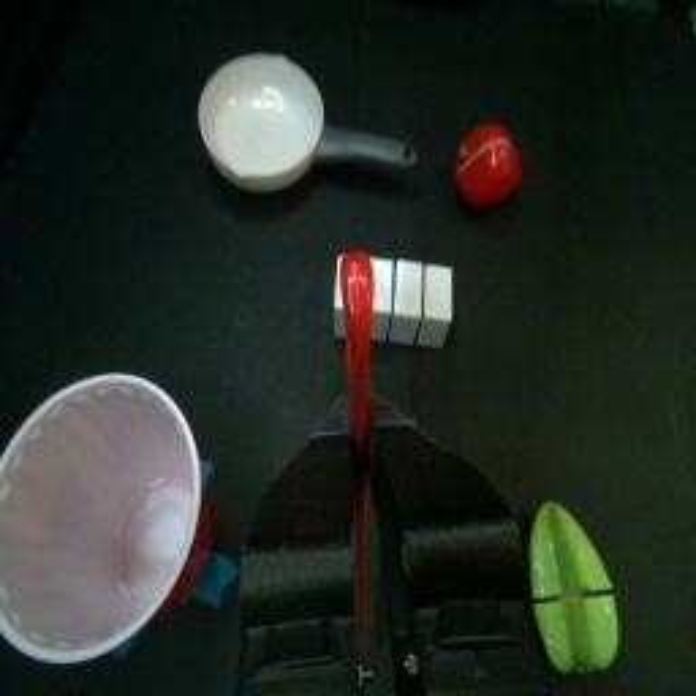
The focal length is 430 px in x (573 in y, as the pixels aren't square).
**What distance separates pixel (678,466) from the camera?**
~30.6 centimeters

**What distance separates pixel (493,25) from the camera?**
~46.9 centimeters

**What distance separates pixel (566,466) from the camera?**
~30.4 centimeters

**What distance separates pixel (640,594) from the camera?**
~27.6 centimeters

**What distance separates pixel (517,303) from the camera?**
~34.9 centimeters

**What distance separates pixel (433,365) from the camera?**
~32.9 centimeters

